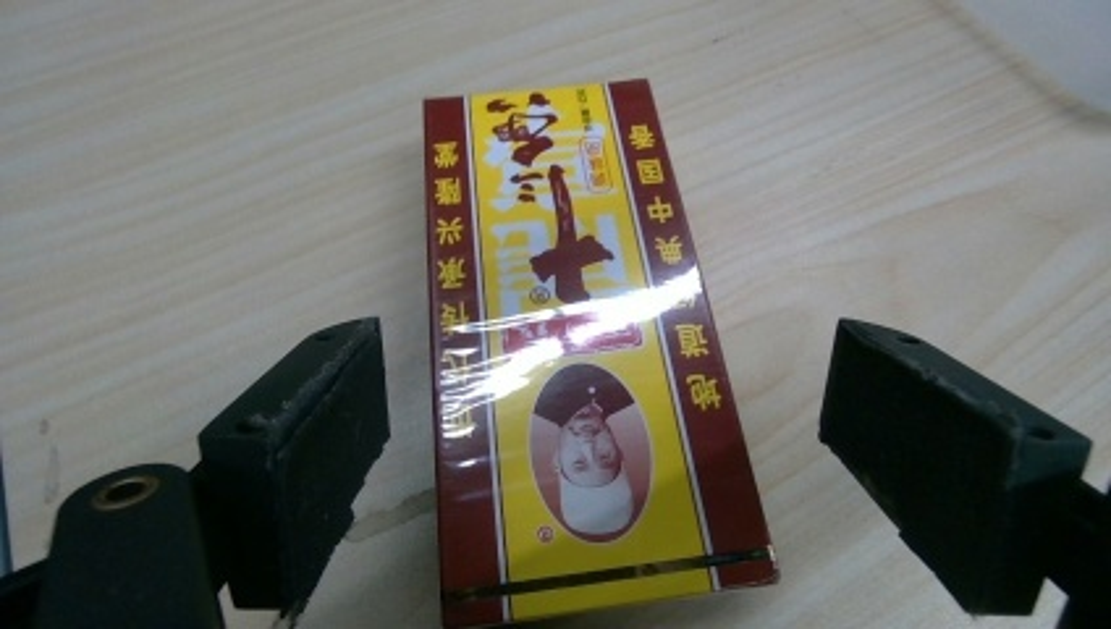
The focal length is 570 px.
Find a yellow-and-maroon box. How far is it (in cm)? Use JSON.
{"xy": [603, 514], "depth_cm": 10.1}
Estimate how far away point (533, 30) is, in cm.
18.9
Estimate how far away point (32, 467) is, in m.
0.130
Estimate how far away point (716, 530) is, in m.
0.100
